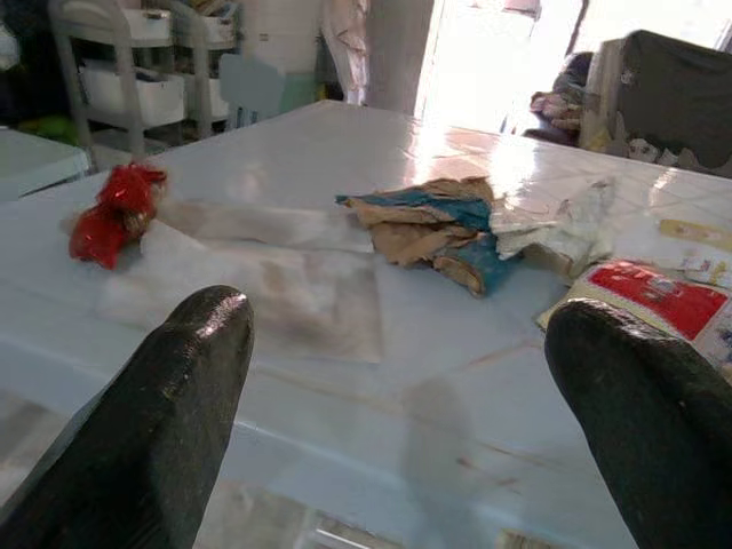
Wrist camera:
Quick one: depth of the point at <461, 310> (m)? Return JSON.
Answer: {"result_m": 0.299}
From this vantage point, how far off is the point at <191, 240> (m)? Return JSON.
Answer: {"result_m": 0.302}
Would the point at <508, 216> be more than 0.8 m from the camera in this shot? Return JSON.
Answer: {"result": false}
